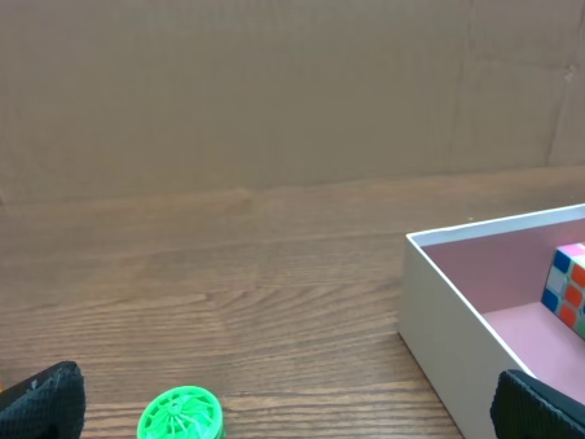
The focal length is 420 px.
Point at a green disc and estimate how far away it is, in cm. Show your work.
Pixel: (181, 418)
Edges: (139, 426), (221, 426)
Apparent size = 221 − 139 = 82 px
Actual size ≈ 5.0 cm
Distance = focal length × actual size ÷ apparent size = 420 × 5.0 ÷ 82 = 25.6 cm
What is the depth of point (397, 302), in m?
0.370
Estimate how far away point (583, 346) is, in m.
0.311
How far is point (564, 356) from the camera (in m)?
0.304
